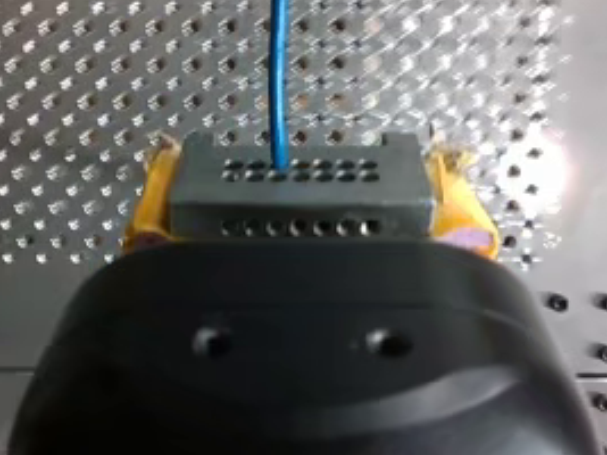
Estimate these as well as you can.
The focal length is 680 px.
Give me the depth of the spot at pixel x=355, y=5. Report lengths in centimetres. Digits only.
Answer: 37.2
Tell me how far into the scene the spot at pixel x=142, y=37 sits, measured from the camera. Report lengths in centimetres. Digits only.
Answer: 37.5
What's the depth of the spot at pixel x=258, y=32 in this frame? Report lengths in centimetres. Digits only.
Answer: 37.4
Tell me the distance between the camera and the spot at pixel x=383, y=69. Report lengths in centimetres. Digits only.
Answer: 37.7
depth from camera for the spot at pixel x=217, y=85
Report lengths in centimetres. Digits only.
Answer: 37.9
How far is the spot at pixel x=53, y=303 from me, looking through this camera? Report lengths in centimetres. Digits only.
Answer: 40.2
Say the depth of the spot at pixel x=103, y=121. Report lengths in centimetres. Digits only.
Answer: 38.5
